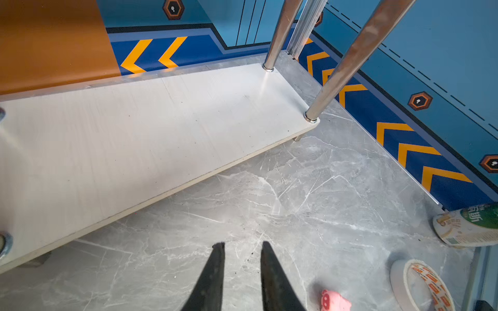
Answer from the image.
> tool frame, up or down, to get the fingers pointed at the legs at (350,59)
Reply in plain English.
In the end effector's frame, pointing straight at the legs at (350,59) requires the gripper to move up.
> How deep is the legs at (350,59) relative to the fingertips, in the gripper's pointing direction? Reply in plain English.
The axial distance from the jaws to the legs at (350,59) is 237 mm.
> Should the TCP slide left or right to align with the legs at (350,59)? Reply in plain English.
Horizontally, the legs at (350,59) is offset from the gripper to the right.
